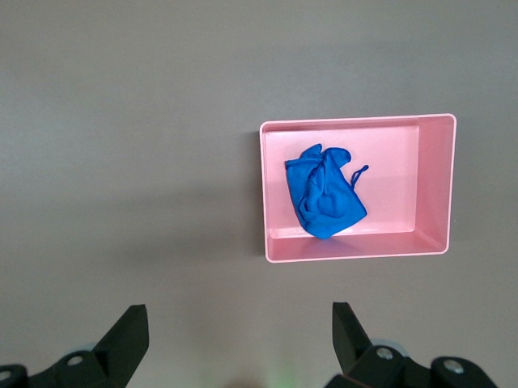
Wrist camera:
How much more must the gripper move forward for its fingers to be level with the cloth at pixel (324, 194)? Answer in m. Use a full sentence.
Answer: Moving straight along its axis, the tool tip reaches the level of the cloth at pixel (324, 194) after 0.428 meters.
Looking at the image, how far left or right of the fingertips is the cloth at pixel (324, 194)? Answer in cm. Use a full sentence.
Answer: The TCP must translate sideways to align with the cloth at pixel (324, 194), by 13.3 centimeters right.
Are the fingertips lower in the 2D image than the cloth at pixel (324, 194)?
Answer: Yes.
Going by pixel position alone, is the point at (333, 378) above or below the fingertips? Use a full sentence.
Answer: In the picture, the point at (333, 378) is below the fingertips.
